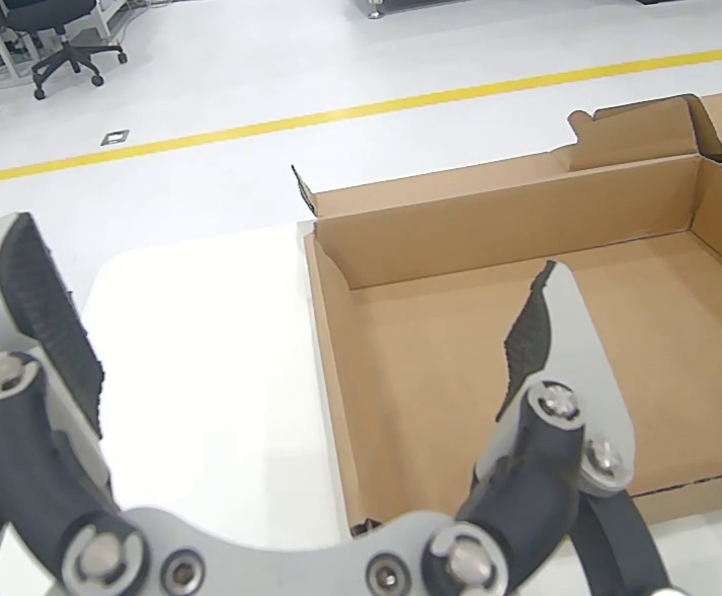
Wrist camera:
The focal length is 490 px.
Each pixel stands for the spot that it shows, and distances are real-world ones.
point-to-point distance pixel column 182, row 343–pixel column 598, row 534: 14.1 inches
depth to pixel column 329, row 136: 75.3 inches
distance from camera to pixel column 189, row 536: 2.6 inches
